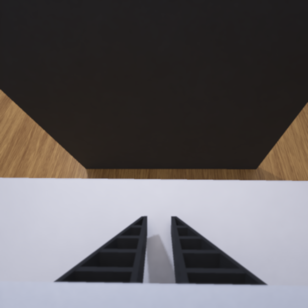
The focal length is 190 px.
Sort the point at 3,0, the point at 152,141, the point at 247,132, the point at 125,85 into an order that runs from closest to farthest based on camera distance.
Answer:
the point at 3,0 → the point at 125,85 → the point at 247,132 → the point at 152,141

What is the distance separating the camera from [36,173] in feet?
3.27

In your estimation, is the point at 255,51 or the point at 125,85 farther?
the point at 125,85

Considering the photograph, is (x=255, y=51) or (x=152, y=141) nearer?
(x=255, y=51)

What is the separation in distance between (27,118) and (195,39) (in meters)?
1.24

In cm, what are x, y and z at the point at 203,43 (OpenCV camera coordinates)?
(9.8, -21.8, 37.5)

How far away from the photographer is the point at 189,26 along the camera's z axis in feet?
1.15

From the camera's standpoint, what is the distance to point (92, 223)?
14.3cm

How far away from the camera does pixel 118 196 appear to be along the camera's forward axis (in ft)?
0.49

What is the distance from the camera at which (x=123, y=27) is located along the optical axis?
1.177ft

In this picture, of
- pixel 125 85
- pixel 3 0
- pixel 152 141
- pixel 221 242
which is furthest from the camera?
pixel 152 141

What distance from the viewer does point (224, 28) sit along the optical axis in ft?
1.14

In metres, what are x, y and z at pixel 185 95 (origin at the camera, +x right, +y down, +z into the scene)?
(0.081, -0.152, 0.496)

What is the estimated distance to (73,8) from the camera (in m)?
0.34

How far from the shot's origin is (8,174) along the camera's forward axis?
1020 millimetres

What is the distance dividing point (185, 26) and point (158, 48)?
0.06 m

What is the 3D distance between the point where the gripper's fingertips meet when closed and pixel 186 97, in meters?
0.43

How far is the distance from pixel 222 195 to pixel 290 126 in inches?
39.52

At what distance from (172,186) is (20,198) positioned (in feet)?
0.43

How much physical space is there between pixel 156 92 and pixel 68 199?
0.40 meters

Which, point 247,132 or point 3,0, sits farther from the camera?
point 247,132

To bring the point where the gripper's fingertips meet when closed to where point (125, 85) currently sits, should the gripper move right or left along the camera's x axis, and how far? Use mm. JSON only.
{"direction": "left", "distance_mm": 77}

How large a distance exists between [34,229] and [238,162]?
788 millimetres

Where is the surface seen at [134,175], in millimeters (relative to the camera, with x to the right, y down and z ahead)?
(-91, 104, 909)

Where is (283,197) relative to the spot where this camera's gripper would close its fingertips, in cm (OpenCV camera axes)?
(8.7, -1.8, 0.2)

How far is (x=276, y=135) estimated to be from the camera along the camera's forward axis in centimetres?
61.7
